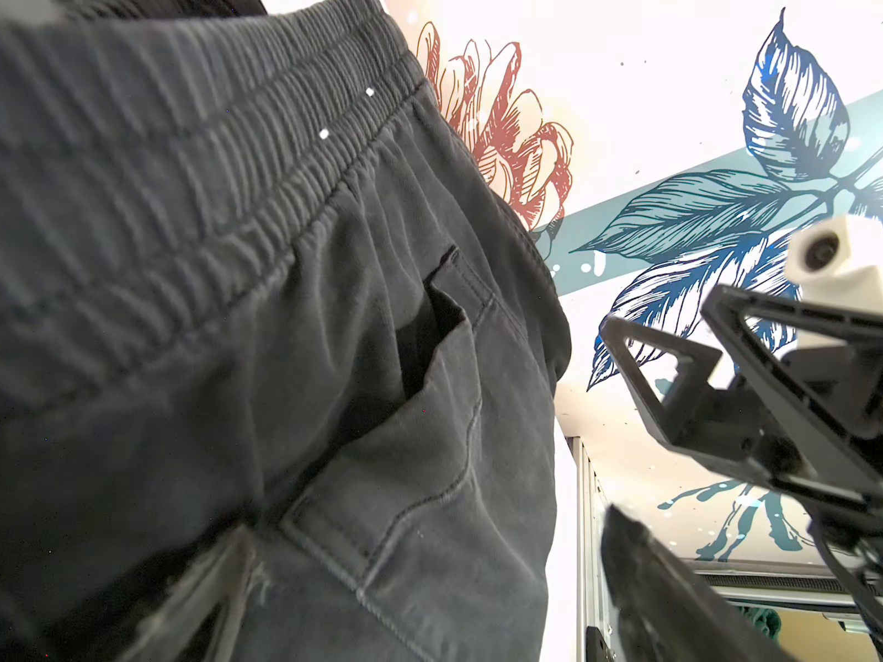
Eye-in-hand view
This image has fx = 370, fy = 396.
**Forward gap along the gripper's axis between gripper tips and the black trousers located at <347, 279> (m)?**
0.041

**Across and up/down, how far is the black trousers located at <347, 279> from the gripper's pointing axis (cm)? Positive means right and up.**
(-2.4, 4.9)

